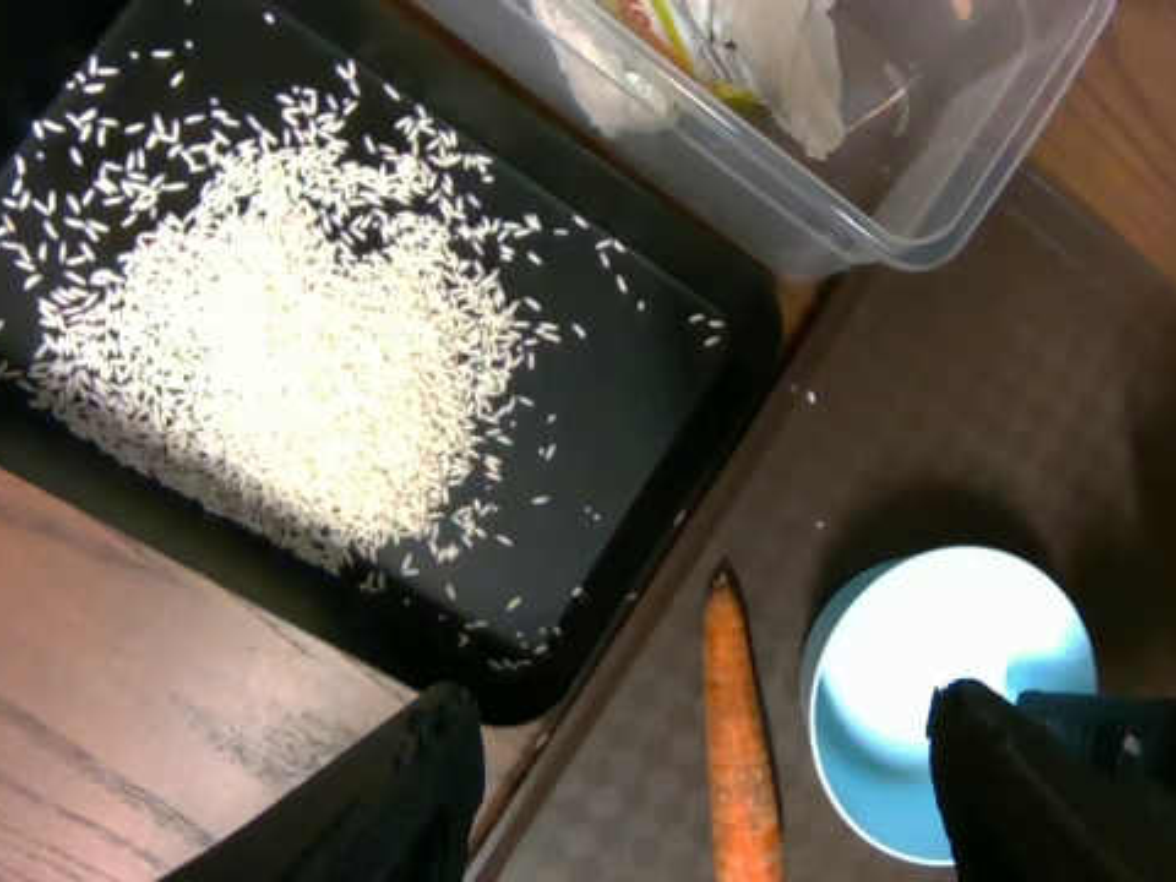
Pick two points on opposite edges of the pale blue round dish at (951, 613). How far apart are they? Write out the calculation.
Actual size: about 12.2 cm
Opposite edges: (833, 804), (1028, 565)
Size in pixels = sqrt((1028 - 833)^2 + (804 - 565)^2) = 308 px
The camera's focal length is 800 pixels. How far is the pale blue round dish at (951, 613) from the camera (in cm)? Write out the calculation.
Depth = focal length * actual size / size in pixels = 800 * 12.2 / 308 = 31.7 cm
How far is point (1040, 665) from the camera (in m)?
0.331
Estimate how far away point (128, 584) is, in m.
0.284
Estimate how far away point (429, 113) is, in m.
0.303
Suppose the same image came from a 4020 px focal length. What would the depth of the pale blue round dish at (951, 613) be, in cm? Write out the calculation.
Depth = focal length * actual size / size in pixels = 4020 * 12.2 / 308 = 159.2 cm
